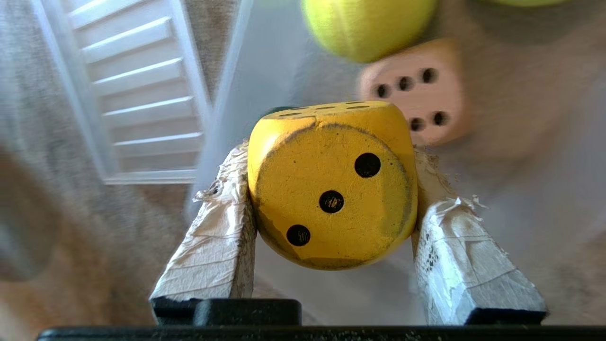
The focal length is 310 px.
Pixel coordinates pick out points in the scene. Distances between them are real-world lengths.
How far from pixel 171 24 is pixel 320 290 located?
30.9cm

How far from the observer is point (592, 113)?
187mm

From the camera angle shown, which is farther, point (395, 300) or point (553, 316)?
point (395, 300)

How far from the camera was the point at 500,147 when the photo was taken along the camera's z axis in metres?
0.209

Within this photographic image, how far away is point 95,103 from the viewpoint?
39.2cm

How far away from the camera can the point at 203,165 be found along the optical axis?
13.20 inches

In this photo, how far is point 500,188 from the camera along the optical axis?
0.219m

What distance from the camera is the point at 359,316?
11.93 inches

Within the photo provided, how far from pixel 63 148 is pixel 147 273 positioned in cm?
22.7

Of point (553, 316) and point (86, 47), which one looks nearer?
point (553, 316)

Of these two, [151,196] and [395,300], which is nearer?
[395,300]

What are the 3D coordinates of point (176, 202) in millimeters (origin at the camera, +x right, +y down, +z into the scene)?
(-157, 36, 376)

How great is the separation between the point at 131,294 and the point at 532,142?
55.5cm

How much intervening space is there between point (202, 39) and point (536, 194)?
0.308 metres

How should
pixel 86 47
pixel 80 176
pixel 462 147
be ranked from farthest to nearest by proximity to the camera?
1. pixel 80 176
2. pixel 86 47
3. pixel 462 147

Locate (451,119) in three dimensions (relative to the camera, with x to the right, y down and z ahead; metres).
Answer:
(0.088, -0.032, 0.181)

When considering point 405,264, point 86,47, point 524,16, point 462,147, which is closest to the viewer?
point 524,16

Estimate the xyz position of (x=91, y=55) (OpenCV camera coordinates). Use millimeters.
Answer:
(-259, -144, 370)

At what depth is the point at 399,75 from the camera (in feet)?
0.598

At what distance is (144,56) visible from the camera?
0.332m

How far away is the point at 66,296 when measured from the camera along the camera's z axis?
0.587 metres

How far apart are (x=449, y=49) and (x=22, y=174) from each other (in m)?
0.688

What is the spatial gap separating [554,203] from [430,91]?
0.412ft
